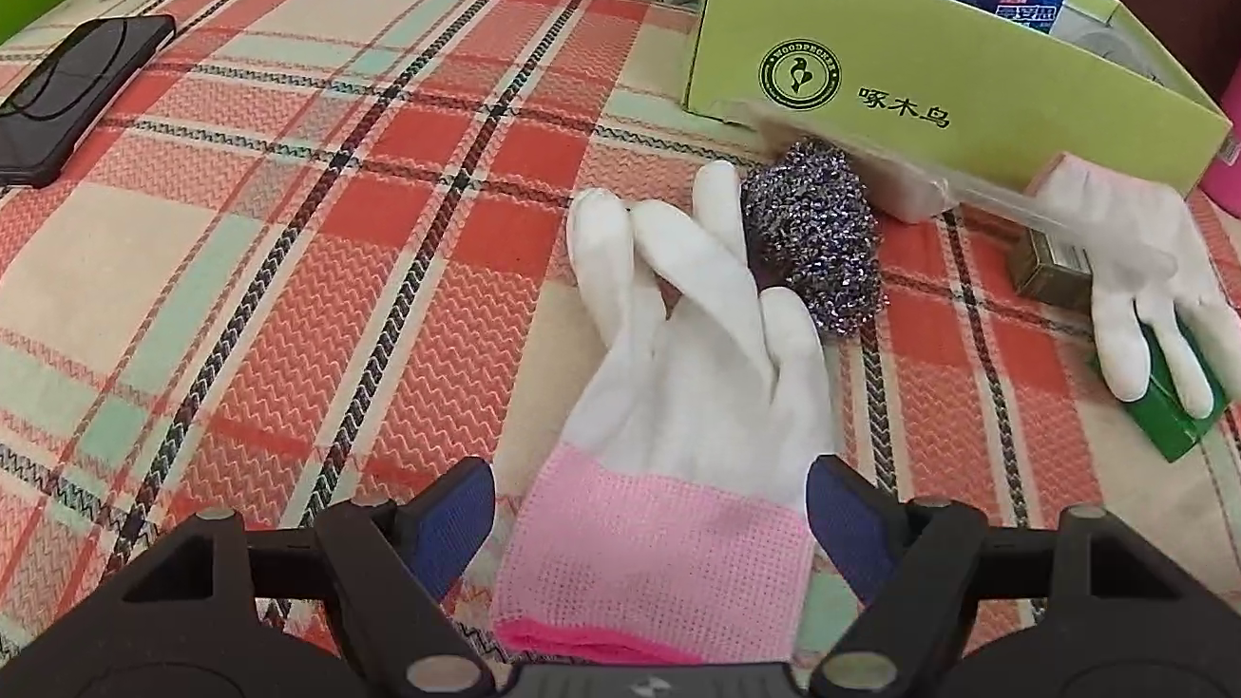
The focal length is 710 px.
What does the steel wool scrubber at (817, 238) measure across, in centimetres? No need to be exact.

4 cm

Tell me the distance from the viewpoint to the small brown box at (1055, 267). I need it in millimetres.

262 mm

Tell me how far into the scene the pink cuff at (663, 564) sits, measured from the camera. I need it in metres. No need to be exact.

0.17 m

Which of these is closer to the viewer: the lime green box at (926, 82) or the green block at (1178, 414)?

The green block

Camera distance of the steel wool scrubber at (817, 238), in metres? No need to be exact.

0.22 m

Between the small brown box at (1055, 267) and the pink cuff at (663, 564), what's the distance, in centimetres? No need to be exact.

21 cm

